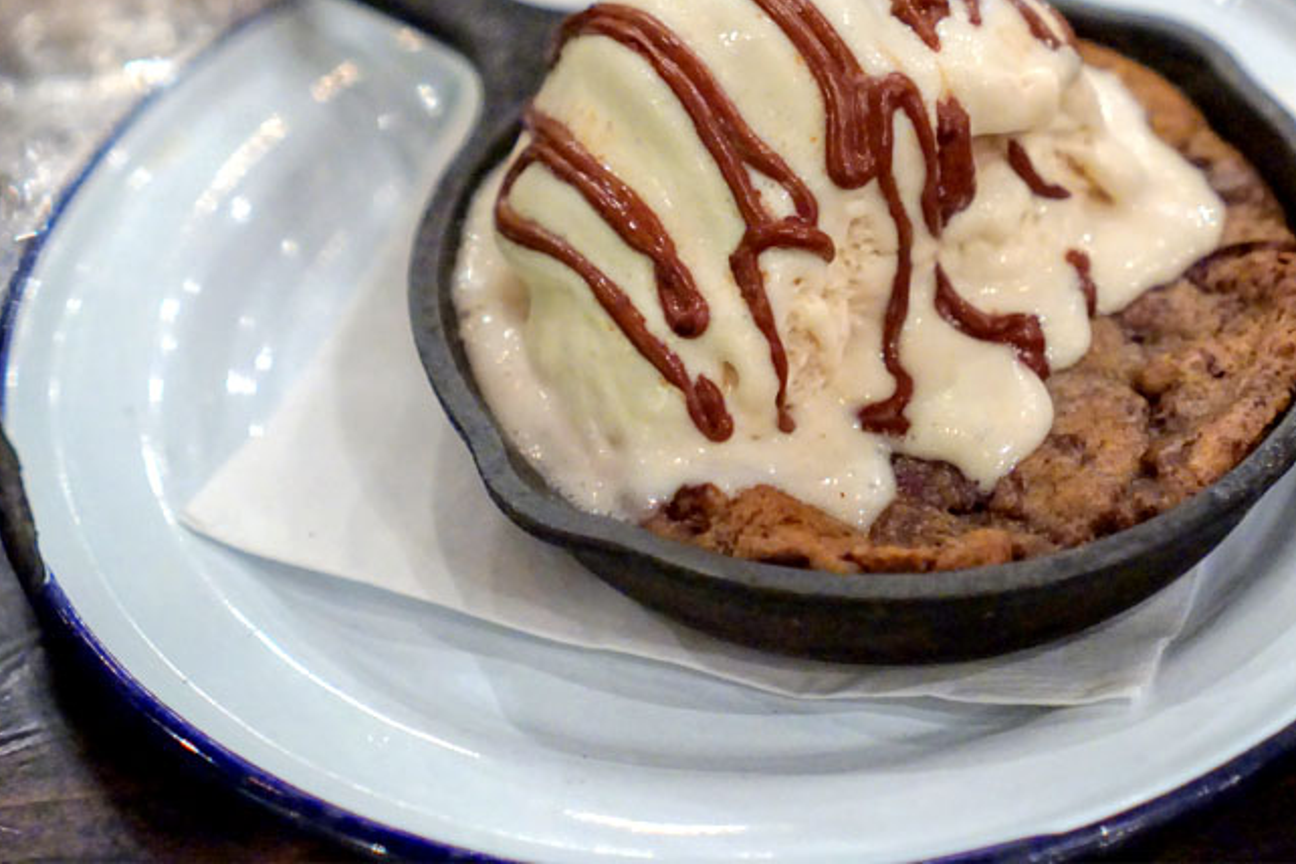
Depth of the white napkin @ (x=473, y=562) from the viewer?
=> 37.7 cm.
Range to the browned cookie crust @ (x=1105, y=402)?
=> 37.0 cm.
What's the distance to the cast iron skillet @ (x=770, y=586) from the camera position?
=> 32.9 cm.
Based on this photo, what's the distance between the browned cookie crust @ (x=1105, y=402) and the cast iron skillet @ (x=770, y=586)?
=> 7.4 cm.
